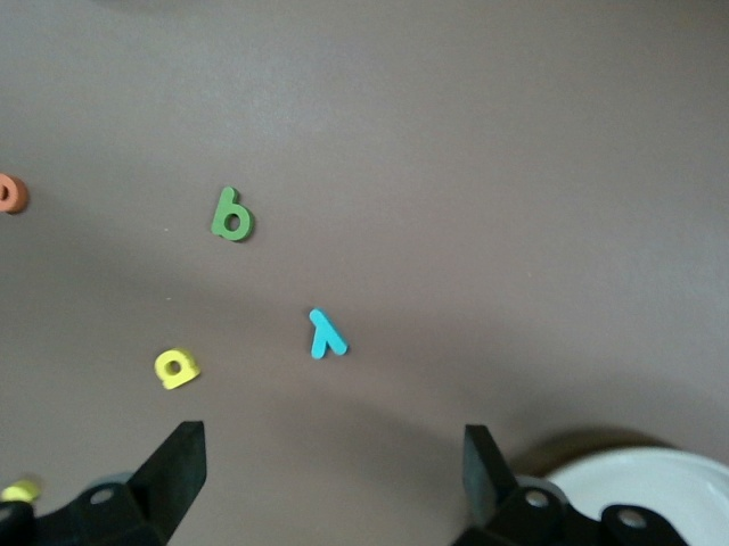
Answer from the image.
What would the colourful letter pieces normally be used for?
They are normally used for learning letters and spelling words.
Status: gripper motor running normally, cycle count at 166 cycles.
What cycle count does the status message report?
The status message reports 166 cycles.
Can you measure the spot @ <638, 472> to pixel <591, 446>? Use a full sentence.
The real-world distance between the spot @ <638, 472> and pixel <591, 446> is approximately 32 millimetres.
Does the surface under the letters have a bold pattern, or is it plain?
Plain grey-brown
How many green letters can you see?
There is one green letter.
